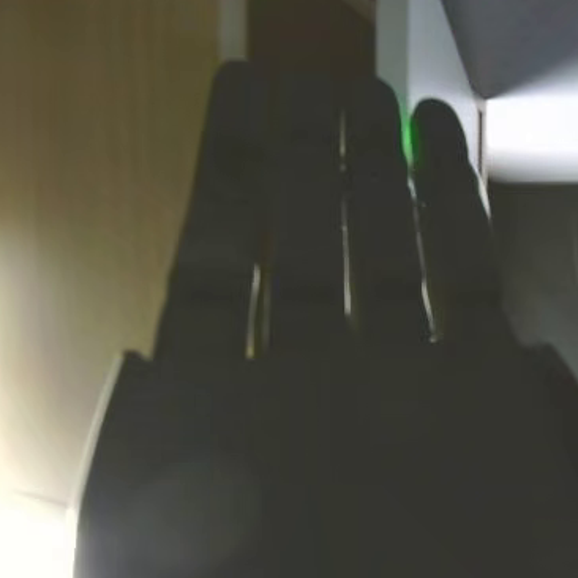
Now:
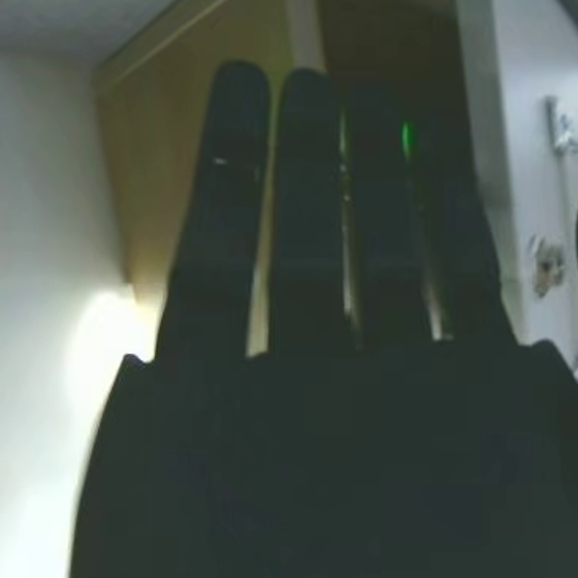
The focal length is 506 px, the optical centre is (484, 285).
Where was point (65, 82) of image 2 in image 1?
out of view
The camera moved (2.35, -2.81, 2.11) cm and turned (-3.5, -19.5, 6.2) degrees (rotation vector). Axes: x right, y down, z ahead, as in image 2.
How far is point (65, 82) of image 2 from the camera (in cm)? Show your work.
Same point in image 1: out of view, so can't triangulate
Estimated depth ≈ 28.8 cm
